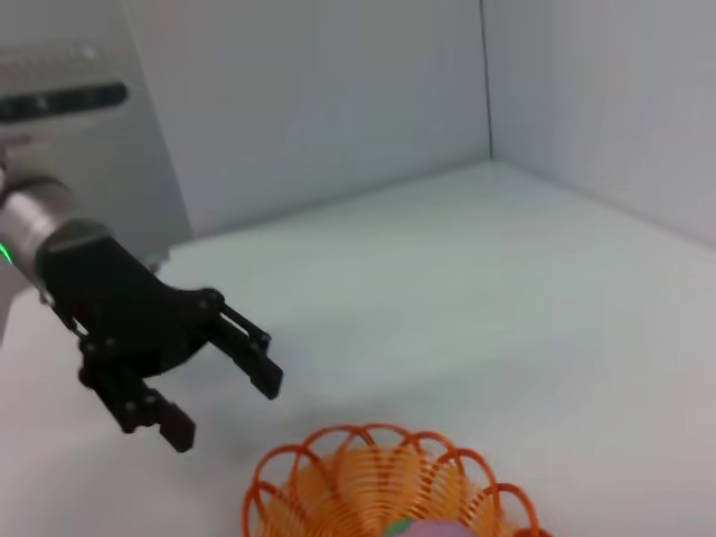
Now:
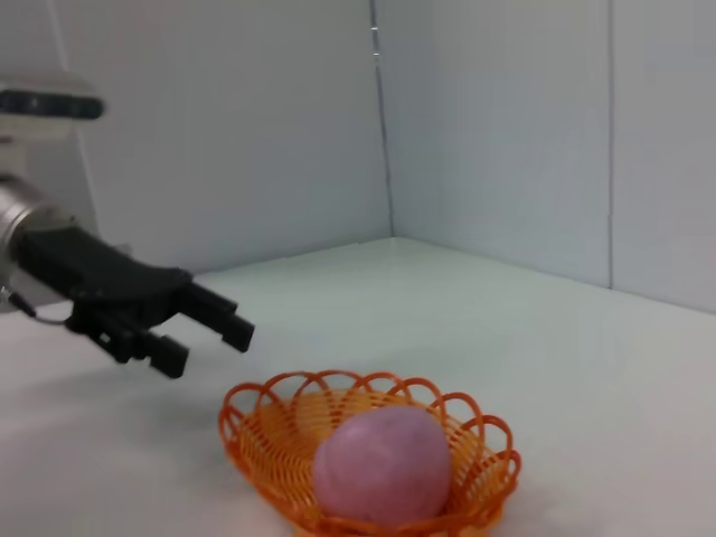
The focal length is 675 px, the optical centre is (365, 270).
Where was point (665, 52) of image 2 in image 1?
out of view
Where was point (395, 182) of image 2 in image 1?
[494, 99]
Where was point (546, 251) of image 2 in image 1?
[666, 201]
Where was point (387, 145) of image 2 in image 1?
[485, 56]
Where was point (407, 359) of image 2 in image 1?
[481, 367]
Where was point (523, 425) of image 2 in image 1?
[602, 492]
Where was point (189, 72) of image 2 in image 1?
out of view
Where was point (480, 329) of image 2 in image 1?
[572, 321]
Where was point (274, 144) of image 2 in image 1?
[354, 68]
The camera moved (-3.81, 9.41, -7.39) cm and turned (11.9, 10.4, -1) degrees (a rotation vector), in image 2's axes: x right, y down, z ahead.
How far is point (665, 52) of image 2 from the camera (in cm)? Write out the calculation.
Match in image 1: out of view, so can't triangulate
Depth by eye ≈ 55.9 cm
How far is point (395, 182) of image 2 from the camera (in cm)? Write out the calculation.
Match in image 1: (494, 99)
Lens distortion: small
With the camera's turn undone = (494, 99) rotated by (-11.9, -10.4, 1) degrees = (369, 246)
Shift in y = 246 - 182 = 64 px
Pixels from centre = 246 - 270 = -24 px
Depth = (focal length × move down - pixels from centre × move ahead) / shift = (675 × 9.41 - (-24) × (-7.39)) / 64 = (6351.75 - 177.36) / 64 = 6174.39 / 64 = 96.5 cm
